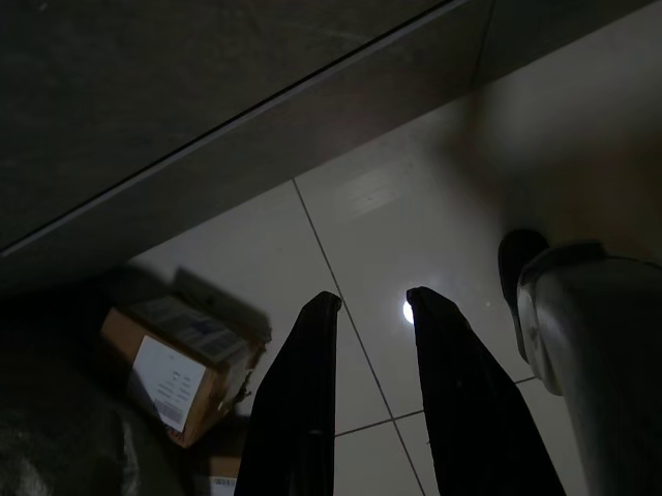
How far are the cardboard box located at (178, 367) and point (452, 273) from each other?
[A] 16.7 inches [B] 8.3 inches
[A]
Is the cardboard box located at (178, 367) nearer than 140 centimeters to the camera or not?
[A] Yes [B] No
[A]
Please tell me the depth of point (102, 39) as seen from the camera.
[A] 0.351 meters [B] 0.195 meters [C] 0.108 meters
[B]
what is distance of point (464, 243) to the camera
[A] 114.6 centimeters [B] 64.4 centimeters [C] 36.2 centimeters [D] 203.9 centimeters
[B]
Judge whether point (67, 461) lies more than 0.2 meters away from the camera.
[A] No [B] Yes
[B]
